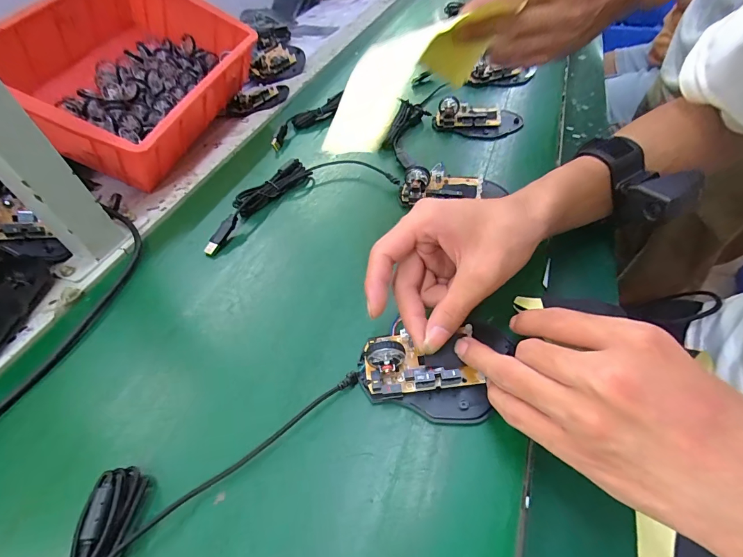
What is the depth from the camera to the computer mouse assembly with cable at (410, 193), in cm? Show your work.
Edges: (203, 252), (506, 189)
Real size across the view ≈ 33.0 cm
Apparent size = √((506 − 203)² + (252 − 189)²) = 309 px
Focal length ≈ 370 px
Depth = focal length × real size ÷ apparent size = 370 × 33.0 ÷ 309 = 39.5 cm
